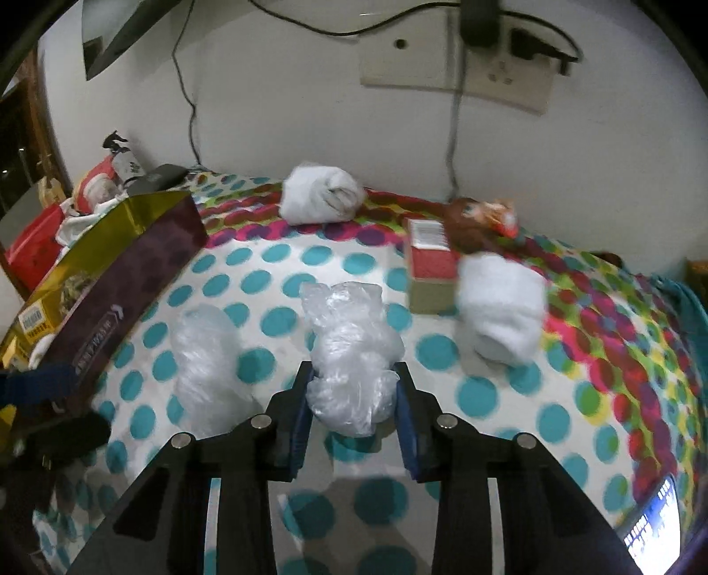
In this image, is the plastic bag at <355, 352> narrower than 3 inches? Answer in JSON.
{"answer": true}
